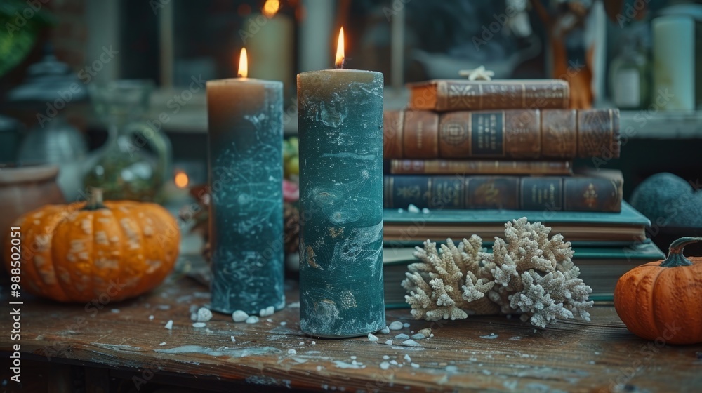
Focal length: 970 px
1. Determine the length of the brown leather book located at column 503, row 134.
Maybe 214mm.
2. Test: the glass pitcher located at column 128, row 143 width greater than 70mm?
yes
3. How long is the book spine located at column 504, row 194, measured along its longest visible side?
I'd put the book spine located at column 504, row 194 at 217mm.
4. what is distance of the book spine located at column 504, row 194 to the camera
Around 902mm.
